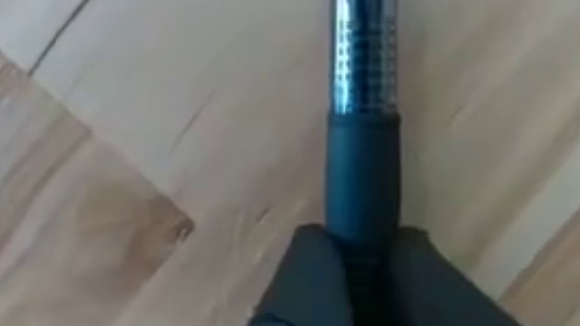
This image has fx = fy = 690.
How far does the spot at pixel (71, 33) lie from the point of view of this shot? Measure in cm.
~9.8cm.
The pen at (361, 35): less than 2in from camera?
No.
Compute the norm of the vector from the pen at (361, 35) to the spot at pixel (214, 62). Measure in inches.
~0.8in.
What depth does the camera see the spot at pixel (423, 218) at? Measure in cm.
~9.6cm.
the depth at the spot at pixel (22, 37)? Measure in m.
~0.098m.
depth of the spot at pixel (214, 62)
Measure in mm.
~97mm.
